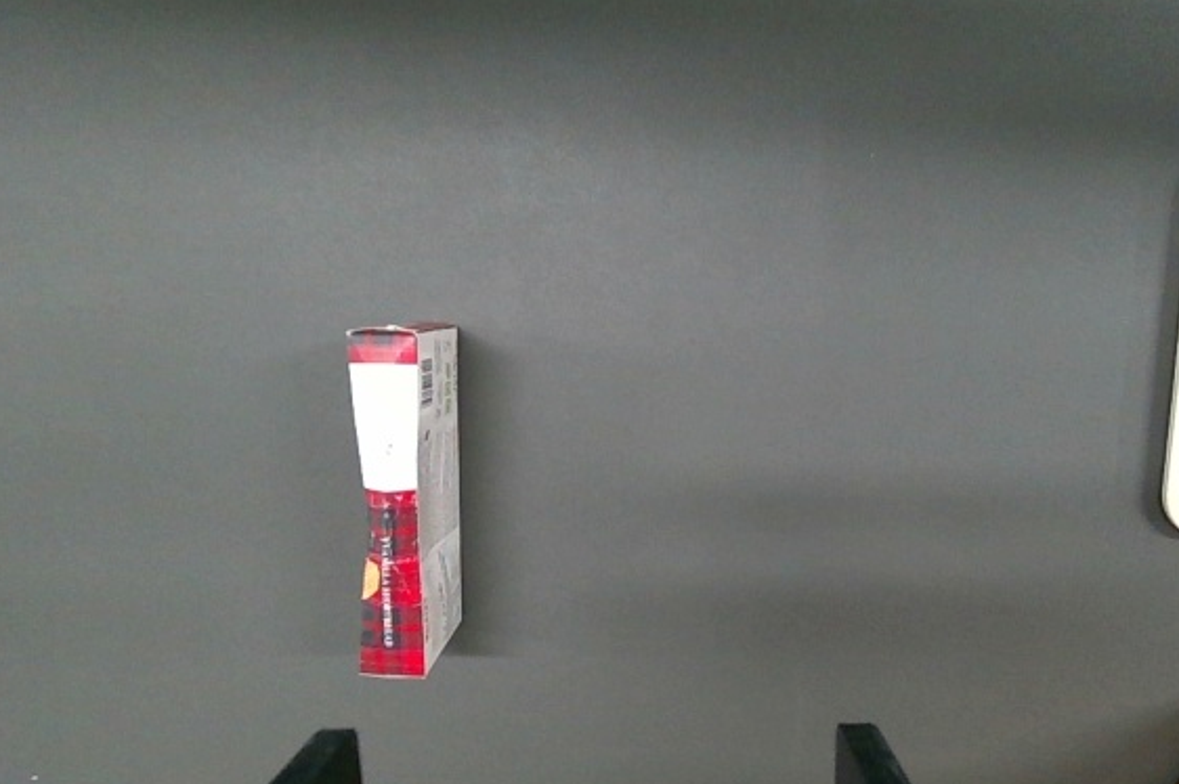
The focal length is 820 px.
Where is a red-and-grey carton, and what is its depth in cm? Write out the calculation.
Pixel: (403, 495)
Endpoints: (402, 328), (408, 678)
Span in pixels = √((408 - 402)² + (678 - 328)²) = 350 px
Actual span ≈ 19.8 cm
Distance = focal length × actual span / span in pixels = 820 × 19.8 / 350 = 46.4 cm
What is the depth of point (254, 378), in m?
0.524
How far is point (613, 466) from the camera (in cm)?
54.0
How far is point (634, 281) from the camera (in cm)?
51.8
